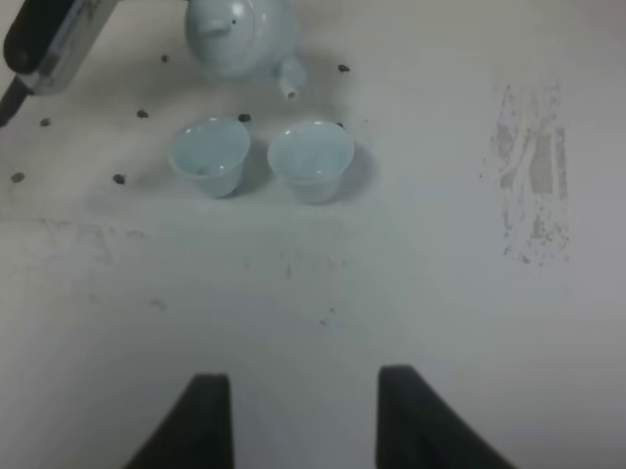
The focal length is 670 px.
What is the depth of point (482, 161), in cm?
47.6
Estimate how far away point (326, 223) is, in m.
0.461
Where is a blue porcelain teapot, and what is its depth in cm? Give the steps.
Pixel: (242, 26)
Edge pixels: (187, 35), (299, 35)
Apparent size = 299 − 187 = 112 px
True size ≈ 7.4 cm
Depth = focal length × true size ÷ apparent size = 670 × 7.4 ÷ 112 = 44.3 cm
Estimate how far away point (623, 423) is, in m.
0.094
